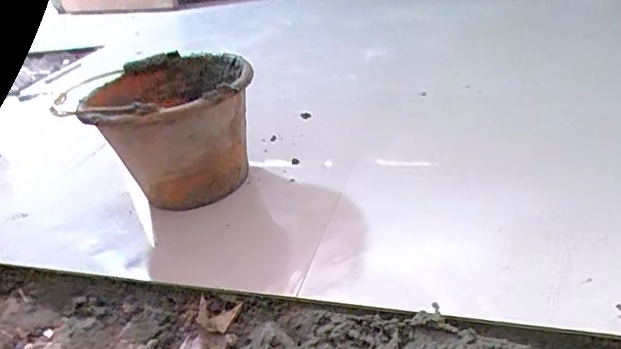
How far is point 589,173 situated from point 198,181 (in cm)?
67.2

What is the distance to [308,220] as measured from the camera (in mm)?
971

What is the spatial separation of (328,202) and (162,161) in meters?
0.30

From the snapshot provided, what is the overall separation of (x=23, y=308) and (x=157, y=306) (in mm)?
234

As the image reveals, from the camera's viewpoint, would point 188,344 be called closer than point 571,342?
No

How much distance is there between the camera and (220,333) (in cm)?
64.3

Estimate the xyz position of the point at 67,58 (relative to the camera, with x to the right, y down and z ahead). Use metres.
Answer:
(-0.965, -0.461, 1.988)

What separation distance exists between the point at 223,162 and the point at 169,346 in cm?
31.8

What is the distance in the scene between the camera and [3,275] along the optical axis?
821 millimetres

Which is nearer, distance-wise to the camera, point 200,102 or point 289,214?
point 200,102

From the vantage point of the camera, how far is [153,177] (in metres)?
0.85

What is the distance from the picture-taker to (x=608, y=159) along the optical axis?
81.9 centimetres

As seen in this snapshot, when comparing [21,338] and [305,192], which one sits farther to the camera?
[305,192]

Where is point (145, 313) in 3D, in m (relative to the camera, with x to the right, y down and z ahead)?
(-0.231, 0.194, 0.702)

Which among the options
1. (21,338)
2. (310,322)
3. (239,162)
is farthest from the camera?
(239,162)

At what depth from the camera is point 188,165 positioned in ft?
2.76

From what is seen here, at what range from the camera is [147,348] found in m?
0.66

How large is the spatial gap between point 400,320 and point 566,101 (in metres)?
0.35

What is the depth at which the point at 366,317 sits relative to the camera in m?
0.60

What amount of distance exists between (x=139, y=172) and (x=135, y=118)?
0.11m

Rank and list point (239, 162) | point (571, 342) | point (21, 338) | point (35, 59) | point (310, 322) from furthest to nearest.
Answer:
1. point (35, 59)
2. point (239, 162)
3. point (21, 338)
4. point (310, 322)
5. point (571, 342)

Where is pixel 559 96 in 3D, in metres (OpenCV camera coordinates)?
(0.307, -0.096, 0.618)

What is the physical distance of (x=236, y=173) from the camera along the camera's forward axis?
87.0cm
